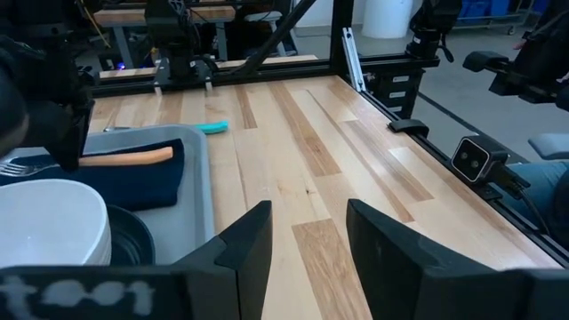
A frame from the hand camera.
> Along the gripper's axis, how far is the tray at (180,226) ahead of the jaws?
6.8 in
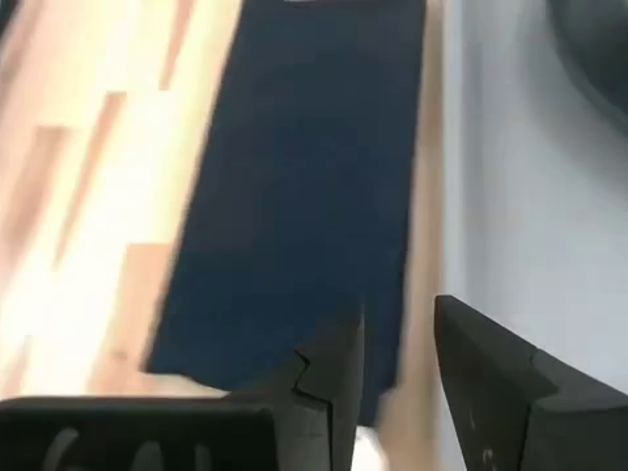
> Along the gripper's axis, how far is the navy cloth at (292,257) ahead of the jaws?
3.8 in
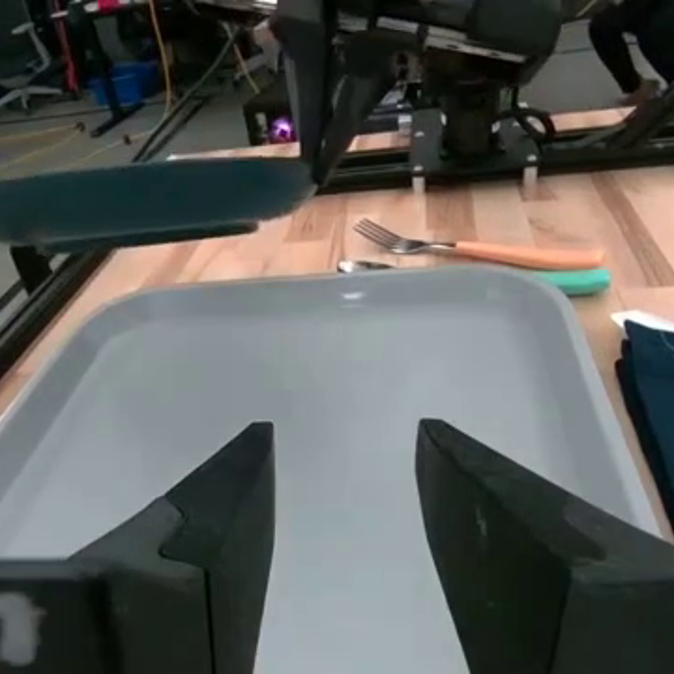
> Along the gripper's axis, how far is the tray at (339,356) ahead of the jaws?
11.3 in
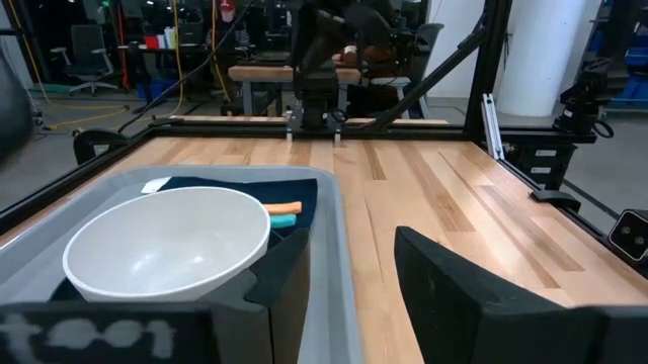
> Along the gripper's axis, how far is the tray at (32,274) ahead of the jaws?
7.1 in
